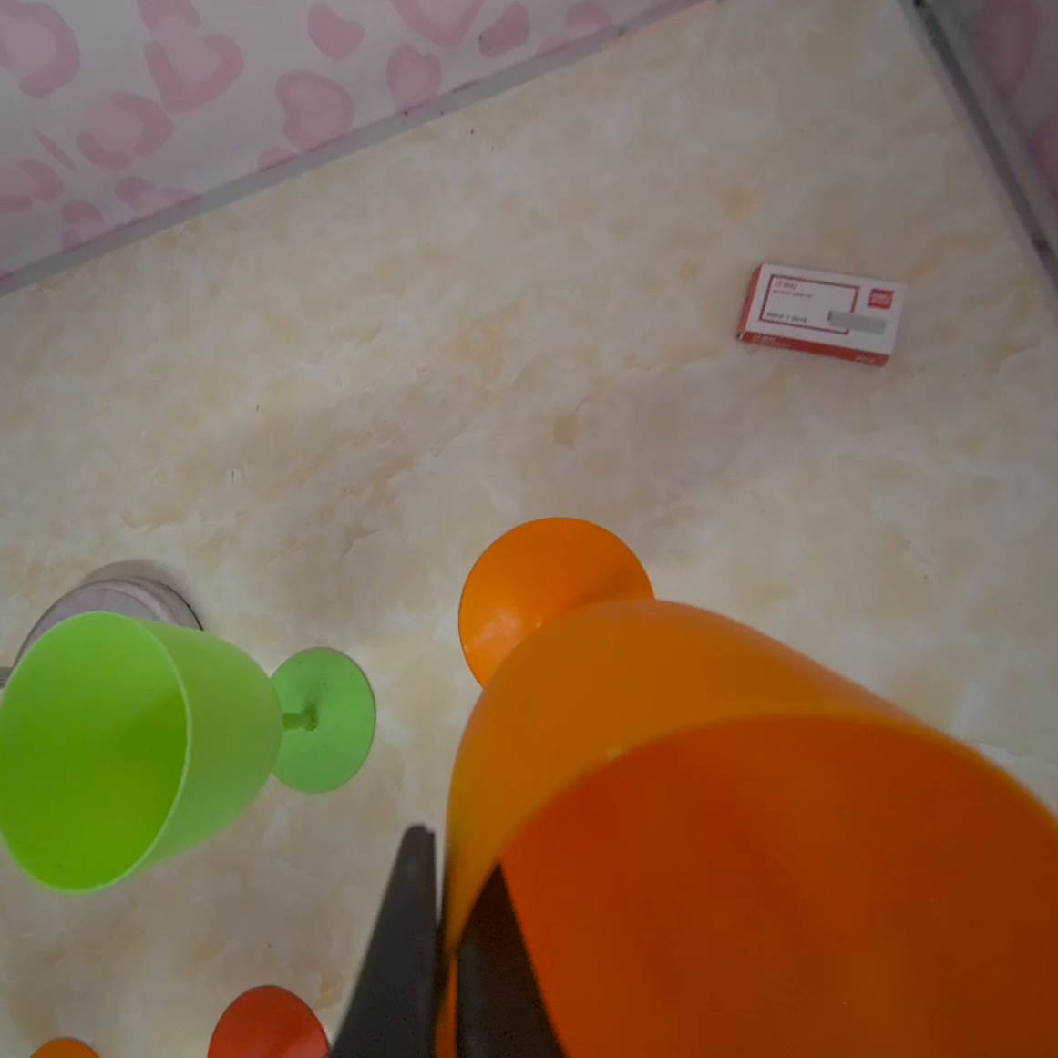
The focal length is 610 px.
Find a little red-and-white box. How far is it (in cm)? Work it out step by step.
Location: (812, 312)
Endpoints: (814, 352), (829, 272)
Apparent size = sqrt((829 - 814)^2 + (352 - 272)^2) = 81 px
Real size: about 4.3 cm
Depth = focal length * real size / apparent size = 610 * 4.3 / 81 = 32.4 cm
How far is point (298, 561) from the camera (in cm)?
38.4
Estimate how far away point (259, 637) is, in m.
0.380
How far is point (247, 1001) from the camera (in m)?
0.329
